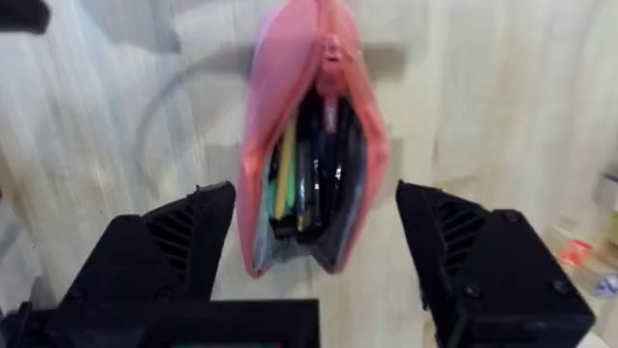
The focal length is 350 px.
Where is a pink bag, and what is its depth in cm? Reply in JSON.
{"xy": [307, 56], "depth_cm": 21.8}
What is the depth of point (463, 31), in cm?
31.1
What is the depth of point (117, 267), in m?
0.12
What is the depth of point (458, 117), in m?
0.34
